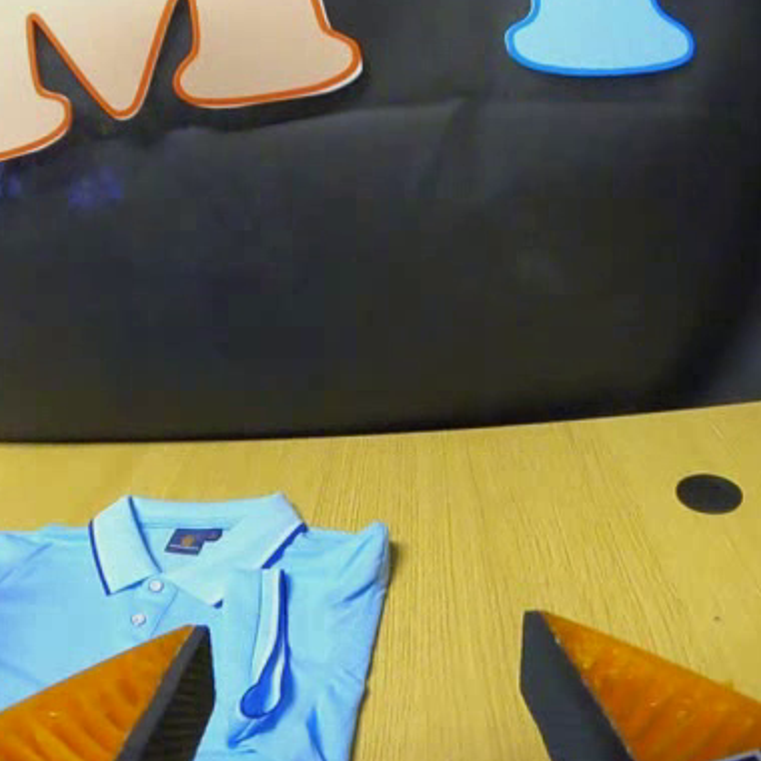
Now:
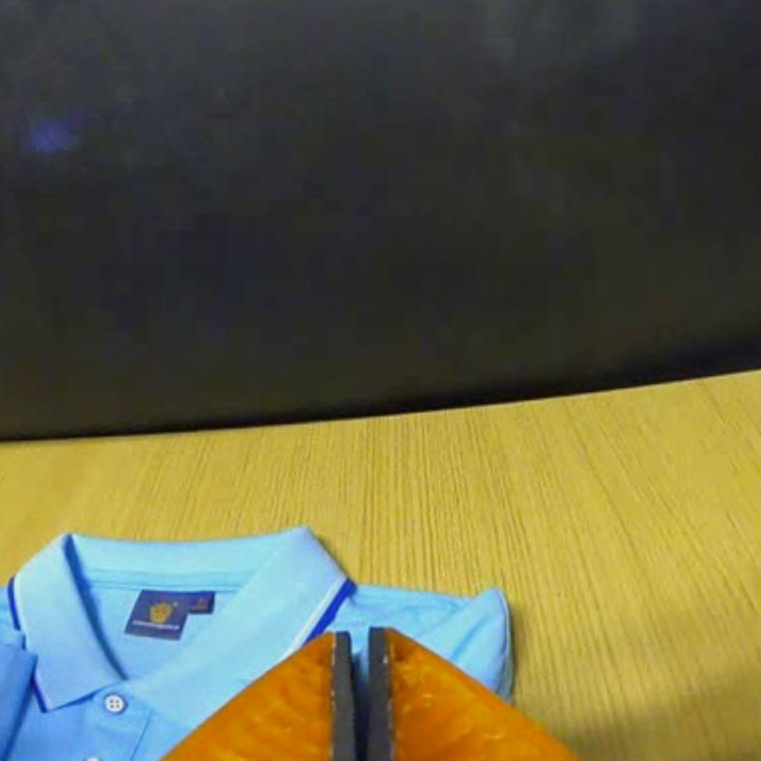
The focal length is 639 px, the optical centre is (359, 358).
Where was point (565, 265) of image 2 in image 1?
[462, 339]
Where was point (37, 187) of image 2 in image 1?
[124, 274]
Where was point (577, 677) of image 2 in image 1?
[428, 596]
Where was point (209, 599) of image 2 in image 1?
[217, 533]
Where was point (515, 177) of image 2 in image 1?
[427, 283]
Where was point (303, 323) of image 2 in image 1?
[290, 371]
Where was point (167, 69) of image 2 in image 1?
[212, 208]
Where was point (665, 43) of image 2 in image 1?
[533, 192]
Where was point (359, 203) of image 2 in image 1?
[327, 297]
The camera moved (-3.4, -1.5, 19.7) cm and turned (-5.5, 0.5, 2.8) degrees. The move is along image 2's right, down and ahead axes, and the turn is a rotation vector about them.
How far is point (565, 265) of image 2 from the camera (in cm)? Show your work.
Match in image 1: (462, 339)
Lens distortion: too large to triangulate
Depth ≈ 34.4 cm
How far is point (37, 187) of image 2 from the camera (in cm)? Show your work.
Match in image 1: (124, 274)
Lens distortion: too large to triangulate
Depth ≈ 29.9 cm
